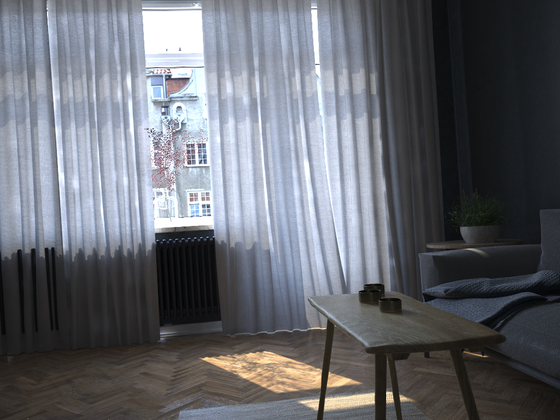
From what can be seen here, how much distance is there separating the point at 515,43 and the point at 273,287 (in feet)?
7.82

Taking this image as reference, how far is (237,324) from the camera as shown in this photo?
3643 millimetres

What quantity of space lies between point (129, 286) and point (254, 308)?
0.92 m

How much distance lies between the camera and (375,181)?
3770 millimetres

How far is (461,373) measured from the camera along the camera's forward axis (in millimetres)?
1148

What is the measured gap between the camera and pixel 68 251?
350 centimetres

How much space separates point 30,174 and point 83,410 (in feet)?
6.45

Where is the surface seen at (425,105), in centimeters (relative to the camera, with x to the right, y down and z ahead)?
(115, -88, 383)

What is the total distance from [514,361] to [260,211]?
214 cm

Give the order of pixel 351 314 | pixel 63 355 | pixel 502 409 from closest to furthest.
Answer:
pixel 351 314
pixel 502 409
pixel 63 355

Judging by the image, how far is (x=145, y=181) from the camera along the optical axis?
356 cm

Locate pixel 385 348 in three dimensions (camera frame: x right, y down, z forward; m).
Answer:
(0.22, 0.27, 1.01)

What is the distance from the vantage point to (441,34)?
408 cm

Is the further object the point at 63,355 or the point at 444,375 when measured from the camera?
the point at 63,355

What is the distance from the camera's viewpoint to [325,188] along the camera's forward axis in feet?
12.2

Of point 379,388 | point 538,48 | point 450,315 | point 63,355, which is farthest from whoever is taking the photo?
point 63,355

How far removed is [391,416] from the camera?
196 centimetres

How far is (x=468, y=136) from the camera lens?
3891 millimetres

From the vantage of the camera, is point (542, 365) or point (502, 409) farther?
point (502, 409)

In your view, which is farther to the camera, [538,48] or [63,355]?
[63,355]

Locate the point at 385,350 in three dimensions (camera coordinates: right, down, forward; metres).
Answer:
(0.22, 0.28, 1.01)

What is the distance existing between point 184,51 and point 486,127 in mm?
2476

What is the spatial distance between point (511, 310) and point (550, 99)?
1610 mm
